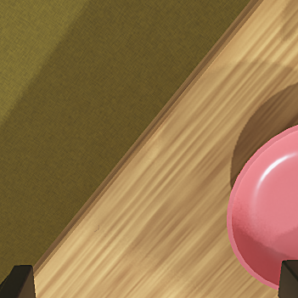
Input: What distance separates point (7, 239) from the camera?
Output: About 102.2 centimetres.
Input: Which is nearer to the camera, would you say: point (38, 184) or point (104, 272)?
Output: Point (104, 272).
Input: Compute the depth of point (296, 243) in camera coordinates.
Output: About 24.4 centimetres.
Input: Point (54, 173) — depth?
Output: About 99.3 centimetres.
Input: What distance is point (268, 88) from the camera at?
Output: About 22.7 centimetres.
